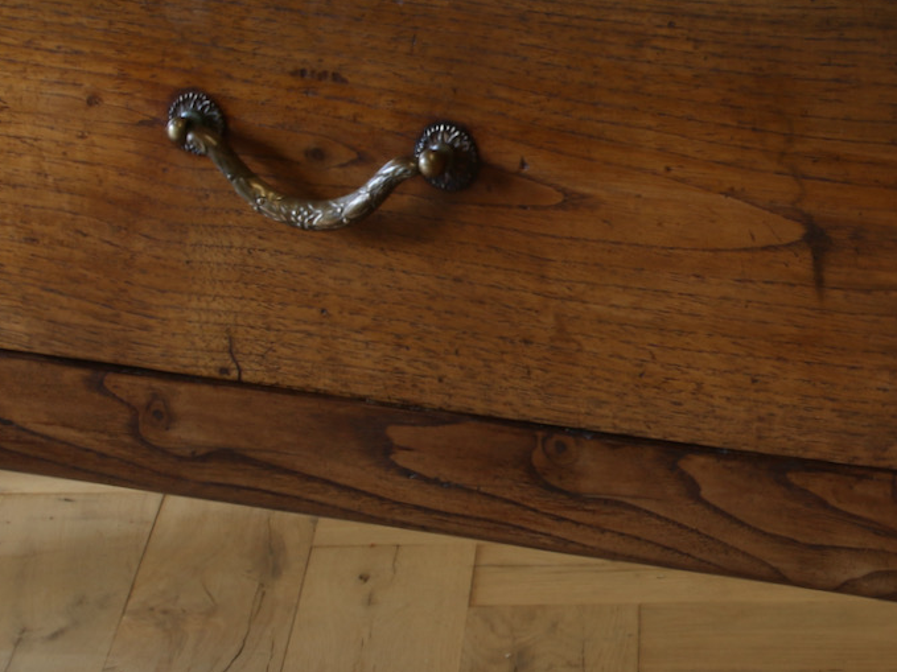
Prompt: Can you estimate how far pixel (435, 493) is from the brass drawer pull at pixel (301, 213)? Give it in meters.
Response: About 0.14 meters.

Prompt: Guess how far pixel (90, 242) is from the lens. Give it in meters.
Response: About 1.38 meters.

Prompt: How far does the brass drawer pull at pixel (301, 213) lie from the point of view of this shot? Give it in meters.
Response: About 1.31 meters.

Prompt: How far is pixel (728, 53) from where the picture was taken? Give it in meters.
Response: About 1.26 meters.

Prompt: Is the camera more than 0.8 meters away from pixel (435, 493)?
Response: Yes.

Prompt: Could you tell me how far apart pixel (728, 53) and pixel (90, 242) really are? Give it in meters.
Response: About 0.30 meters.

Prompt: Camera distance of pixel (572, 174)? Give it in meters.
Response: About 1.30 meters.

